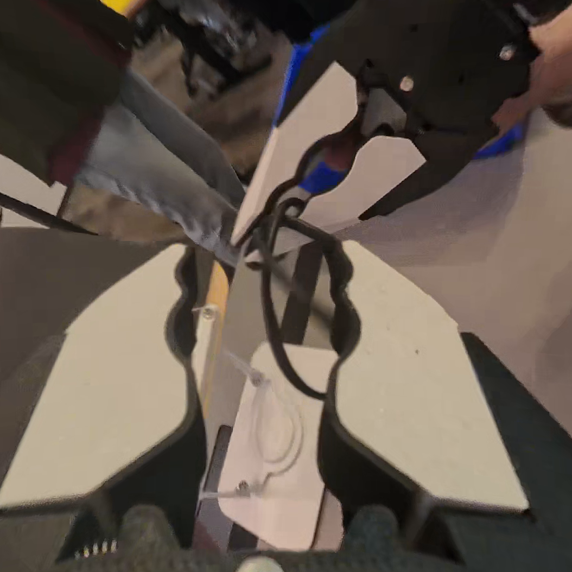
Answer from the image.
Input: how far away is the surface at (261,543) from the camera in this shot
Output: 51.1 centimeters
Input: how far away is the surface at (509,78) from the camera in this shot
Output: 19.5 centimeters
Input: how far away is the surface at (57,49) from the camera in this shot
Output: 88.3 centimeters
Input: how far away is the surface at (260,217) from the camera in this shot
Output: 22.4 centimeters
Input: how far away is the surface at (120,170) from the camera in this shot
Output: 104.2 centimeters
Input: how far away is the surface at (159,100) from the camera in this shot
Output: 116.5 centimeters
